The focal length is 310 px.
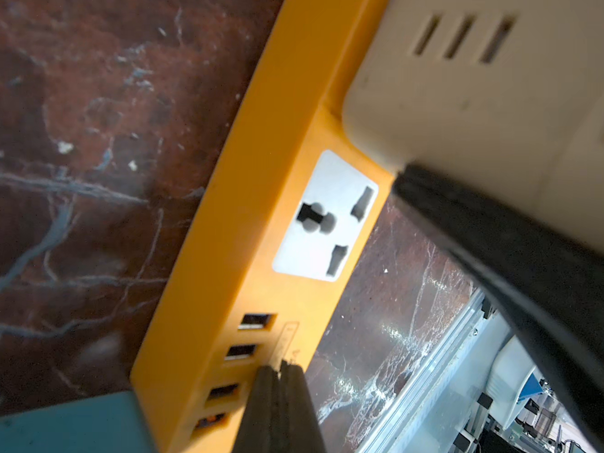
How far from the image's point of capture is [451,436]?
2.345 ft

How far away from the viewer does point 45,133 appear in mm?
64

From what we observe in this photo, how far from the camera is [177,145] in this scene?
85 mm

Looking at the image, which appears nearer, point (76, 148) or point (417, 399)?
point (76, 148)

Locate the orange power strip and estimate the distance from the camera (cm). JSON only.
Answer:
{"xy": [255, 220], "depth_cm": 7.7}

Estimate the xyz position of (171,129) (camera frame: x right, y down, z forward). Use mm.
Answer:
(-37, -26, 83)

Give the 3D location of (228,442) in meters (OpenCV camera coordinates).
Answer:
(-0.023, 0.061, 0.095)

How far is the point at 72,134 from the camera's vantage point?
0.219 feet

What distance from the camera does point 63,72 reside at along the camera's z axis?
2.44 inches

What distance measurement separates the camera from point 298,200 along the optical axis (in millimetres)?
78

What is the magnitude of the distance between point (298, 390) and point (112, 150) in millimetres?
76

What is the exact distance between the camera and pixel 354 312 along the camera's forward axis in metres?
0.199

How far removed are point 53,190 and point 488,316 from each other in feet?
1.822

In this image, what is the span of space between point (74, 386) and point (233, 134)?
0.279 feet

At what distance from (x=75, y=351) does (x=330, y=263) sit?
0.078 meters

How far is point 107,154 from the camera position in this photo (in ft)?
0.241

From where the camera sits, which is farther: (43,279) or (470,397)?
(470,397)
